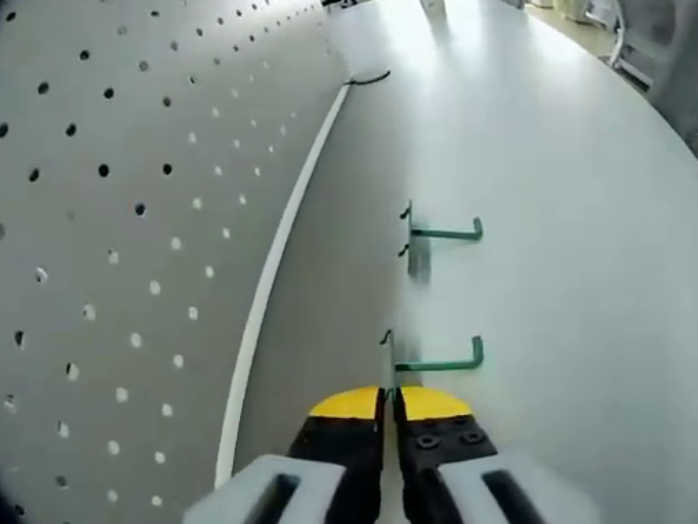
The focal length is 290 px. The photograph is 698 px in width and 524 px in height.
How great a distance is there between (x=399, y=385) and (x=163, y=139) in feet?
0.54

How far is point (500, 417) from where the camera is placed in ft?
0.32

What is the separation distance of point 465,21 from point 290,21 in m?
0.43

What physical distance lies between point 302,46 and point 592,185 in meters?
0.29

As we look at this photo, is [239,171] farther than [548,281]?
Yes

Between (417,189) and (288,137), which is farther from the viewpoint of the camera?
(288,137)

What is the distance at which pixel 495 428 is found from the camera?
96 millimetres

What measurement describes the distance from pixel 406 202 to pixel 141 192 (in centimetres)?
15.5

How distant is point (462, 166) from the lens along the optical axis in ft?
0.60

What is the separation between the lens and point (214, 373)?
13.9 centimetres

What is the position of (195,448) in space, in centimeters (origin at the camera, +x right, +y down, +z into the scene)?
(-8.3, 9.6, 11.3)

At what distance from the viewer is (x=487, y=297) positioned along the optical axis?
0.13 metres

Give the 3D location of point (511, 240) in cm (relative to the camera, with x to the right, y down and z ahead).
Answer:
(8.7, -1.1, 14.0)

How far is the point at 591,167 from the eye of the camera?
0.14 metres

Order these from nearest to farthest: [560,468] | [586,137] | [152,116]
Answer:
[560,468] → [152,116] → [586,137]

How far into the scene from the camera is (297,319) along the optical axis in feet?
0.55

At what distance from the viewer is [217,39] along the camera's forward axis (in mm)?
134
